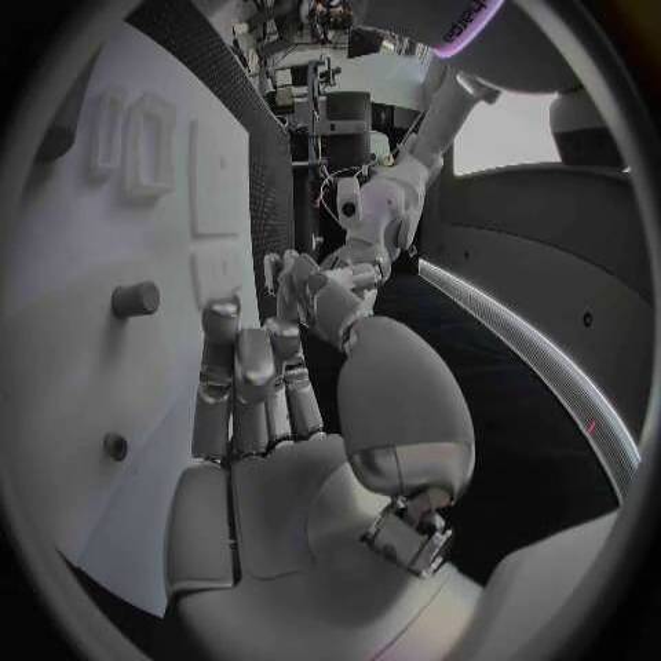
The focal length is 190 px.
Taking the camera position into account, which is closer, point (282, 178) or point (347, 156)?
point (282, 178)

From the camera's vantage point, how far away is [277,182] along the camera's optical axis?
1.480 feet

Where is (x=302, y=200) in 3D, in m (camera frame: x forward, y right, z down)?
(1.337, -0.183, -0.833)

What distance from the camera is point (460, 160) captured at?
1327 mm

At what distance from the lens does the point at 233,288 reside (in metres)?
0.25

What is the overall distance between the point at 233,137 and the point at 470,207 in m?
2.16

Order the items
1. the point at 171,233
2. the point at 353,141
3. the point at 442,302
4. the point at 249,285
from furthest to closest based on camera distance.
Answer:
the point at 442,302
the point at 353,141
the point at 249,285
the point at 171,233

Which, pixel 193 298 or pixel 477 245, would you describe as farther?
pixel 477 245

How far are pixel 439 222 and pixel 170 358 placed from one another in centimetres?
275.0

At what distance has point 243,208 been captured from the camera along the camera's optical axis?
27.0 centimetres

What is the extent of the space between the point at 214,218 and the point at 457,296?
2411mm

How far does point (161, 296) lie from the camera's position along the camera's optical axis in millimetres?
121

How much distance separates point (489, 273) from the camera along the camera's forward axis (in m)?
1.31

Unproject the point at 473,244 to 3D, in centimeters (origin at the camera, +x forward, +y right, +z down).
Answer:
(148.6, 153.6, -71.8)

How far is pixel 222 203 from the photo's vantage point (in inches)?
8.04

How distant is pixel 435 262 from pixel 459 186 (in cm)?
95.6

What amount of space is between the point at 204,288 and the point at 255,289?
0.17 metres

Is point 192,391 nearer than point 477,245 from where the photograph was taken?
Yes

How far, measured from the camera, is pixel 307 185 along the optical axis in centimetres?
128.6

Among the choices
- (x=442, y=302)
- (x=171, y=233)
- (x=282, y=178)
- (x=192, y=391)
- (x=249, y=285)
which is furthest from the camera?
(x=442, y=302)

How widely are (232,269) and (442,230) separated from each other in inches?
101.94

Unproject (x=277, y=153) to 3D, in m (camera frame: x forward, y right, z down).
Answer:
(0.426, -0.136, -0.403)

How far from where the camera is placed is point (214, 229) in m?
0.20
